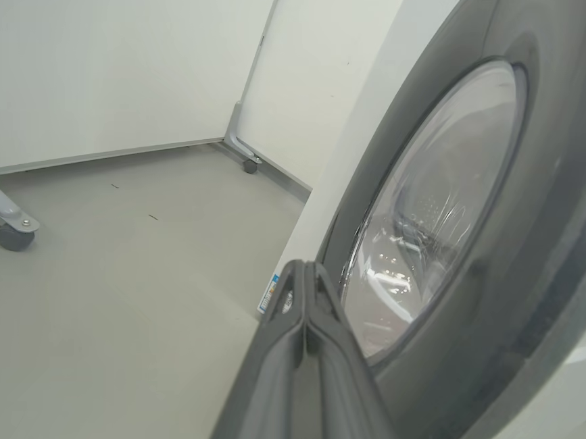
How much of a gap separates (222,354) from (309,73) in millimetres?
913

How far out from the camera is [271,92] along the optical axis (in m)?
1.204

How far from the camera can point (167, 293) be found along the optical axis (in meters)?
0.622

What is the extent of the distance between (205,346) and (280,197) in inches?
26.84

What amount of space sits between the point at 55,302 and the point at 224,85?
0.884 m

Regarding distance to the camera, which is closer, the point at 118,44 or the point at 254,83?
the point at 118,44

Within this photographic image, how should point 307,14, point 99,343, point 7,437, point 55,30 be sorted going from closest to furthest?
point 7,437 < point 99,343 < point 55,30 < point 307,14

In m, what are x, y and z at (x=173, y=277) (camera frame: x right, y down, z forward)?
(-0.233, 0.115, 0.657)

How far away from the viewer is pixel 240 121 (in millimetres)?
1298

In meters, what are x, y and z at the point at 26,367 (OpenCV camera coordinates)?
(-0.344, 0.191, 0.424)

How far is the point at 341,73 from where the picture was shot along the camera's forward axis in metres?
1.065

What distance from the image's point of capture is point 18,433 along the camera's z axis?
36.8 centimetres

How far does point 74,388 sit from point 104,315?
0.122 m

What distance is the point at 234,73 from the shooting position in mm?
1168

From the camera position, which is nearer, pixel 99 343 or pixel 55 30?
pixel 99 343

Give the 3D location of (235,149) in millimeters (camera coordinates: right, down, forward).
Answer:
(-217, -269, 1310)

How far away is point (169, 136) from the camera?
43.05 inches

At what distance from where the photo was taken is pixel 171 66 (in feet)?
3.107

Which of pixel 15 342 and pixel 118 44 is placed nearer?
pixel 15 342

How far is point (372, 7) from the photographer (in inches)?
38.16

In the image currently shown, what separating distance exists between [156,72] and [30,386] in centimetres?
79.1

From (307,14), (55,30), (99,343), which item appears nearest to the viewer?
(99,343)

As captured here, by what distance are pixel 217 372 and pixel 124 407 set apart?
15.0 centimetres
